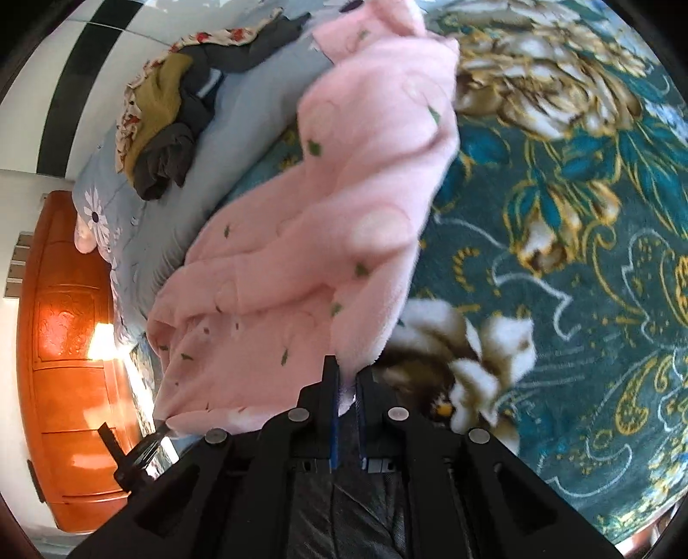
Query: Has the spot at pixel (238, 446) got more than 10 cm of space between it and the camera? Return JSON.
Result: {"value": false}
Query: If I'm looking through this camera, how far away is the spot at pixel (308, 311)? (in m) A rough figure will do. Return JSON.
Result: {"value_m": 0.20}
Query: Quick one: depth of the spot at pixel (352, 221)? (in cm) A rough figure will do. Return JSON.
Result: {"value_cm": 15}
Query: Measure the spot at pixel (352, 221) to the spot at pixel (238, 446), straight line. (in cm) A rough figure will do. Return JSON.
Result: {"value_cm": 13}
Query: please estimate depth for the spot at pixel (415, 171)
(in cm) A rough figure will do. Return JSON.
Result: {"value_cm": 14}
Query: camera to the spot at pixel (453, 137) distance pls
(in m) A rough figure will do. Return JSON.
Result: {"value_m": 0.15}
